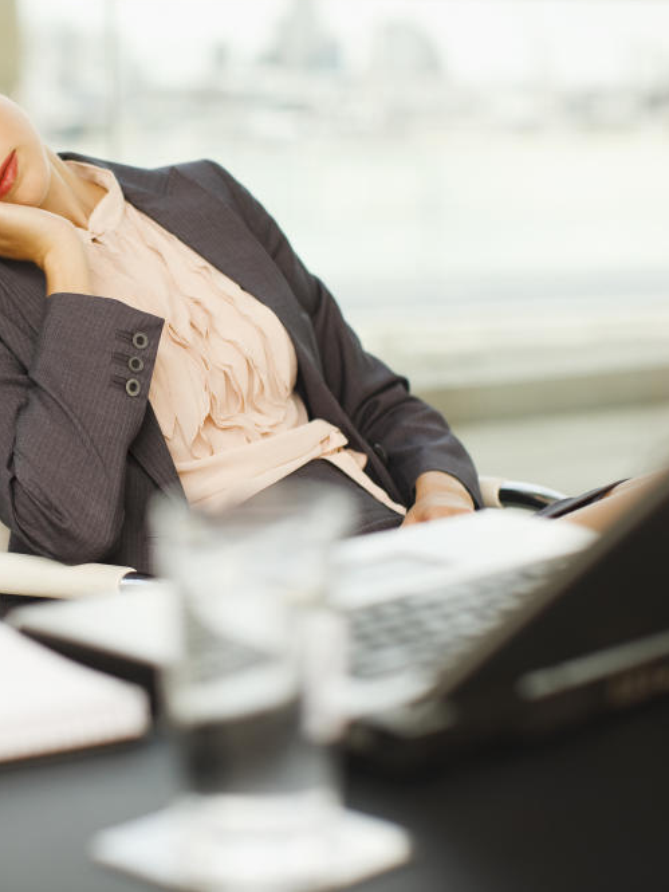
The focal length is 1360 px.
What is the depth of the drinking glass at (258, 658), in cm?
57.8
